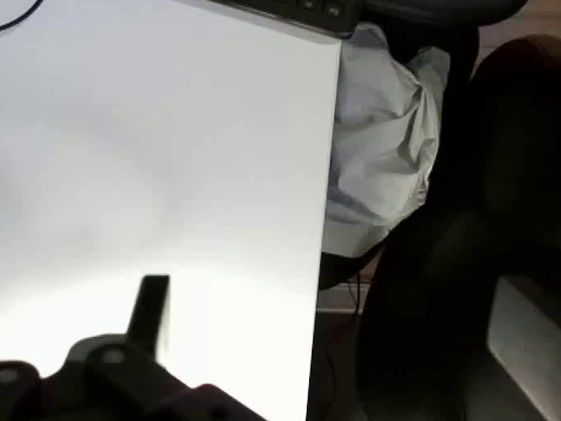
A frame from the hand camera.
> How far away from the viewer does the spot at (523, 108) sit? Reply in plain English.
From the lens, the spot at (523, 108) is about 64 centimeters away.
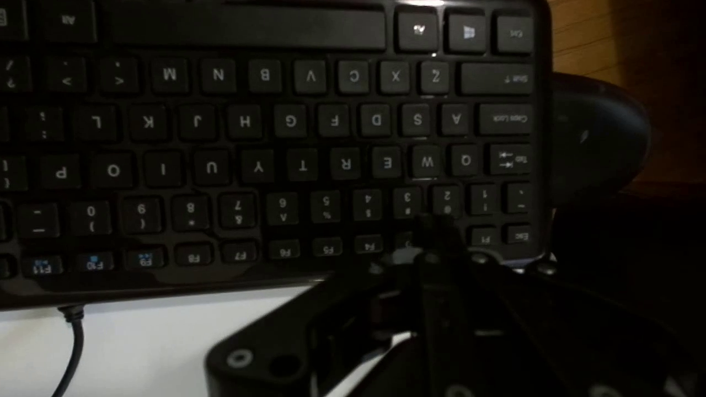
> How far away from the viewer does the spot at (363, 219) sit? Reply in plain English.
From the lens, the spot at (363, 219) is about 18 centimeters away.
